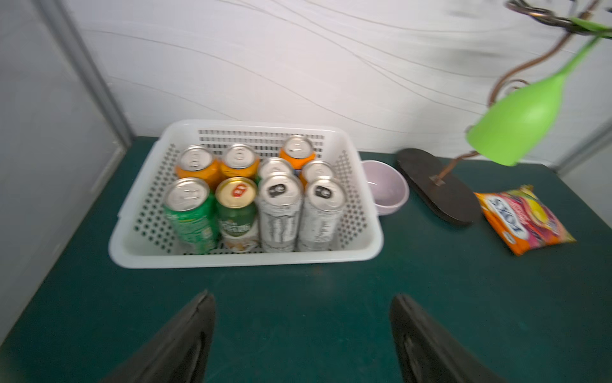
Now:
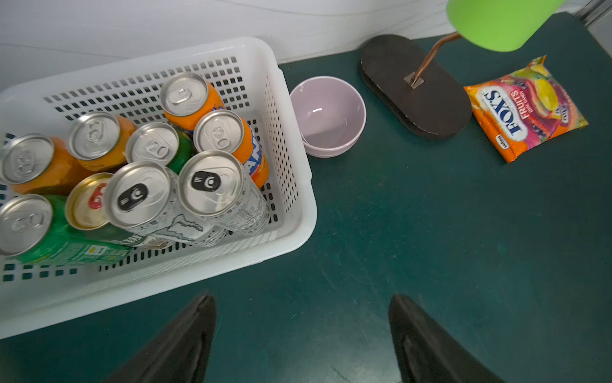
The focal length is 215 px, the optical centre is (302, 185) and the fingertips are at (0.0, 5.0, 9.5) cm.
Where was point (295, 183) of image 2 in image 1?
[363, 218]
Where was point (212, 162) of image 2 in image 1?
[327, 183]
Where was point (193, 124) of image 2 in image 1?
[301, 165]
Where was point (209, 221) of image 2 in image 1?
[319, 218]
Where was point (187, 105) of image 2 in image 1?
[299, 153]
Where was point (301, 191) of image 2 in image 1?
[370, 223]
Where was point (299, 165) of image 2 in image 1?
[369, 205]
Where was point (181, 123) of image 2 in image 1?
[293, 162]
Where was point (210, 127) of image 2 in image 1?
[314, 168]
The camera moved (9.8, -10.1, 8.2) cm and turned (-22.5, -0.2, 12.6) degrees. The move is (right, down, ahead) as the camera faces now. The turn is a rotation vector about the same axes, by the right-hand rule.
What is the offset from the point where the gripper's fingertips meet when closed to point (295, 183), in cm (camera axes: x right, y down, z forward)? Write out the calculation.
Same point in image 1: (363, 218)
Lens distortion: small
Without the rotation = (363, 218) rotated by (22.5, 0.2, -12.6) degrees = (362, 118)
Disparity in x = 362 - 295 = 67 px
Pixels from centre = 362 - 302 = 60 px
Depth = (focal length × move right - pixels from centre × move ahead) / disparity = (215 × 9.8 - 60 × 8.2) / 67 = (2107 - 492) / 67 = 1615 / 67 = 24.1 cm
Right of the camera = (x - centre x) × depth / focal length = (295 - 302) × 24.1 / 215 = -0.8 cm
Down from the camera = (y - centre y) × depth / focal length = (183 - 185) × 24.1 / 215 = -0.2 cm
Offset = (right, down, depth) - fingertips = (-0.8, -0.2, 24.1) - (0.0, 5.0, 9.5) = (-0.8, -5.2, 14.6) cm
Between the fingers? no
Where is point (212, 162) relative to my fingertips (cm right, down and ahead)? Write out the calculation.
Same point in image 1: (327, 183)
Lens distortion: small
Without the rotation = (327, 183) rotated by (22.5, 0.2, -12.6) degrees = (319, 88)
Disparity in x = 319 - 212 = 107 px
Pixels from centre = 319 - 302 = 17 px
Depth = (focal length × move right - pixels from centre × move ahead) / disparity = (215 × 9.8 - 17 × 8.2) / 107 = (2107 - 139.4) / 107 = 1967.6 / 107 = 18.4 cm
Right of the camera ≈ -7.7 cm
Down from the camera ≈ -1.8 cm
Offset = (right, down, depth) - fingertips = (-7.7, -1.8, 18.4) - (0.0, 5.0, 9.5) = (-7.7, -6.8, 8.9) cm
Between the fingers? no
